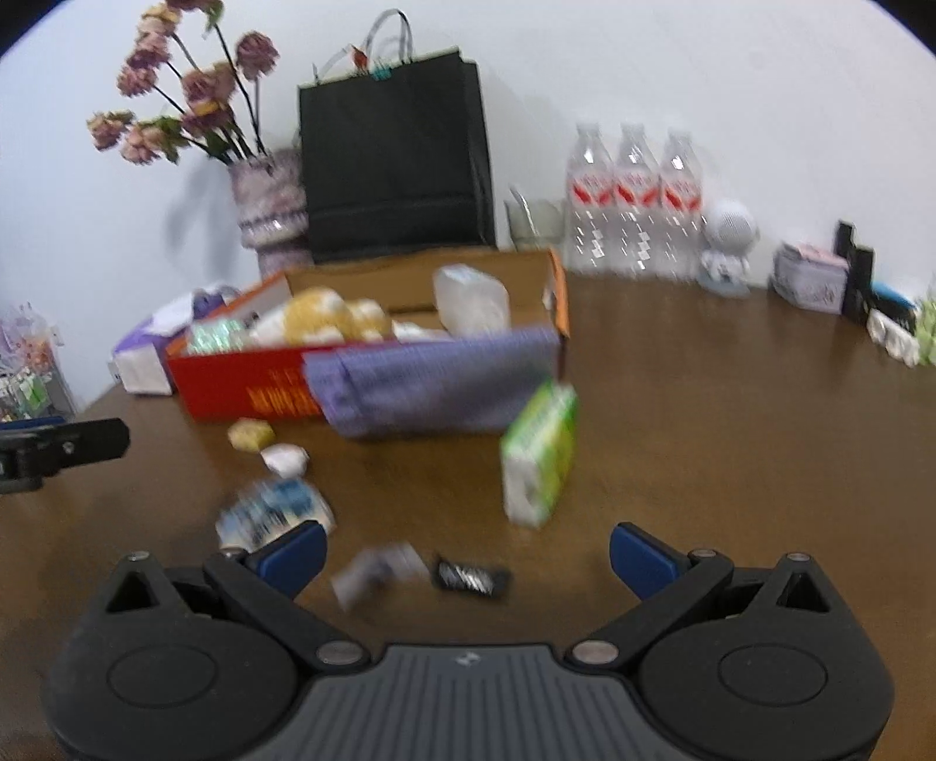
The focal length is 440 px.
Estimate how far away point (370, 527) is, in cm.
23.4
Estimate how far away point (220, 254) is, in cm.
73.1
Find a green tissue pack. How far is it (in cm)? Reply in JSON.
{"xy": [542, 454], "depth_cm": 20.0}
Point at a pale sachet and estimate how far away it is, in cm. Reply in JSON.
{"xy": [381, 571], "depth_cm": 20.6}
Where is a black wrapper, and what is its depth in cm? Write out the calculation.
Location: (471, 577)
Endpoints: (431, 571), (508, 587)
Size in the image = √((508 − 431)² + (587 − 571)²) = 79 px
Real size ≈ 3.7 cm
Depth = focal length × real size ÷ size in the image = 440 × 3.7 ÷ 79 = 20.6 cm
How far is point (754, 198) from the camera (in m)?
0.476
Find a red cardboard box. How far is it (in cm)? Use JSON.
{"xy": [234, 381], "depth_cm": 30.4}
